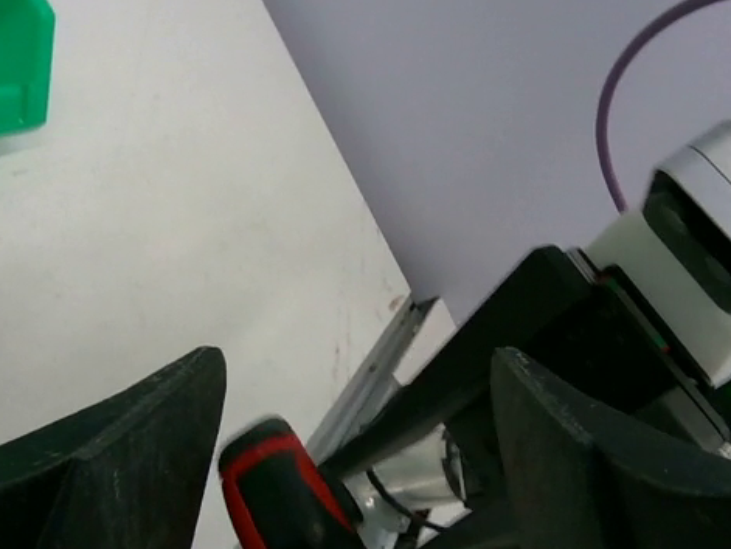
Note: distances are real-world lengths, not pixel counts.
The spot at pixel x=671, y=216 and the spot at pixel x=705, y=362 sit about 4.4 cm from each other.
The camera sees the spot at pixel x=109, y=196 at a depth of 40.9 cm.
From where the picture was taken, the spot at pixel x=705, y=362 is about 17.5 cm away.
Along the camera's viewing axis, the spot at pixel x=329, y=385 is 54.8 cm out.
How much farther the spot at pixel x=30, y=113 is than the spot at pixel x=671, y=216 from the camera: 16.0 cm.
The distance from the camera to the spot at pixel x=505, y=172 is 71.0 cm.
